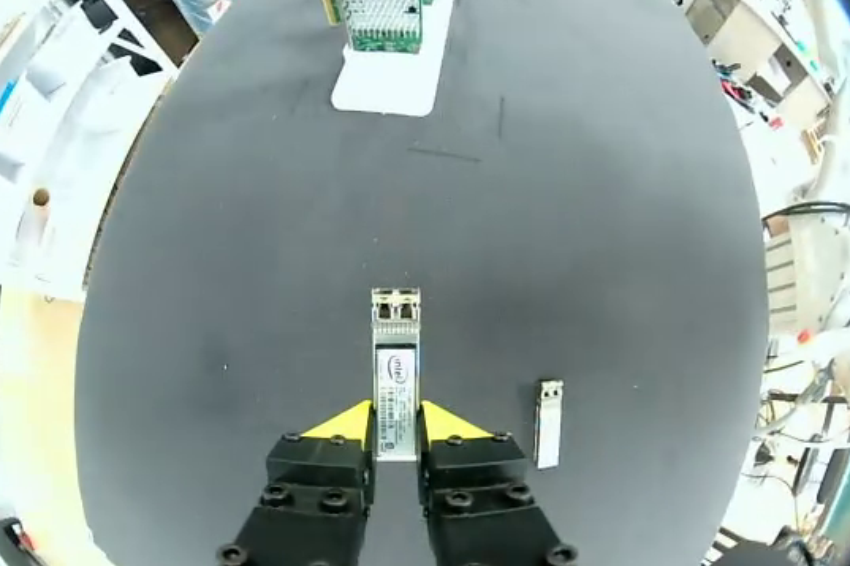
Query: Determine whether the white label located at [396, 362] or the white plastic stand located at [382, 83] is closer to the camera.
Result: Of the white label located at [396, 362] and the white plastic stand located at [382, 83], the lower depth value goes to the white label.
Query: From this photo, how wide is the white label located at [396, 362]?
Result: The white label located at [396, 362] has a width of 0.5 inches.
